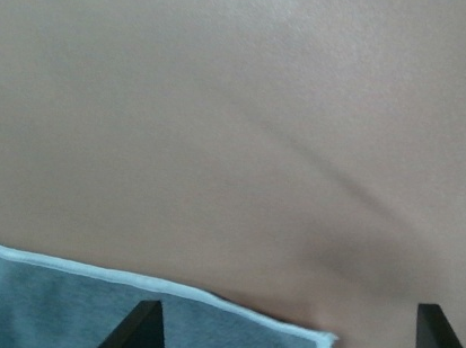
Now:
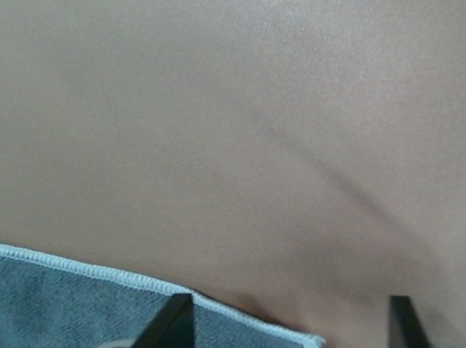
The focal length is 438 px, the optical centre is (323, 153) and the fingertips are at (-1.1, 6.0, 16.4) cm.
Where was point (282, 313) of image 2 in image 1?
[296, 312]
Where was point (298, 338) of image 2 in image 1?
[311, 336]
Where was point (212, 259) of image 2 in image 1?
[224, 261]
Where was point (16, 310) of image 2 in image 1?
[35, 313]
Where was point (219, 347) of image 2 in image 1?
[234, 345]
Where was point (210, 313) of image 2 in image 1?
[225, 313]
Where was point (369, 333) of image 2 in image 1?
[380, 329]
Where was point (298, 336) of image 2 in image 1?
[311, 333]
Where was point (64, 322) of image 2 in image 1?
[84, 324]
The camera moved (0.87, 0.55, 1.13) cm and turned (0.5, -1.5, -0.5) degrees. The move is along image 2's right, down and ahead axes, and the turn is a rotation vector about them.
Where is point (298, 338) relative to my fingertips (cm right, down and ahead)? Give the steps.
Match in image 1: (311, 336)
Lens distortion: small
Without the rotation = (311, 336) rotated by (-0.5, 1.5, 0.5) degrees = (321, 340)
Shift in x = 321 - 298 = 23 px
Pixels from centre = 321 - 323 = -2 px
Depth = (focal length * move right - pixels from centre * move ahead) / shift = (438 * 0.87 - (-2) * 1.13) / 23 = (381.06 - (-2.26)) / 23 = 383.32 / 23 = 16.7 cm
Right of the camera = (x - centre x) * depth / focal length = (298 - 323) * 16.7 / 438 = -1.0 cm
Down from the camera = (y - centre y) * depth / focal length = (338 - 153) * 16.7 / 438 = 7.1 cm
Offset = (right, down, depth) - fingertips = (-1.0, 7.1, 16.7) - (-1.1, 6.0, 16.4) = (0.1, 1.1, 0.3) cm
Between the fingers? maybe
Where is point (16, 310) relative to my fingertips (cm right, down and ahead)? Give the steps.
Match in image 1: (35, 313)
Lens distortion: small
Without the rotation = (35, 313) rotated by (-0.5, 1.5, 0.5) degrees = (49, 312)
Shift in x = 49 - 16 = 33 px
Pixels from centre = 49 - 323 = -274 px
Depth = (focal length * move right - pixels from centre * move ahead) / shift = (438 * 0.87 - (-274) * 1.13) / 33 = (381.06 - (-309.62)) / 33 = 690.68 / 33 = 20.9 cm
Right of the camera ~ -14.8 cm
Down from the camera ~ 7.6 cm
Offset = (right, down, depth) - fingertips = (-14.8, 7.6, 20.9) - (-1.1, 6.0, 16.4) = (-13.7, 1.6, 4.5) cm
Between the fingers? no
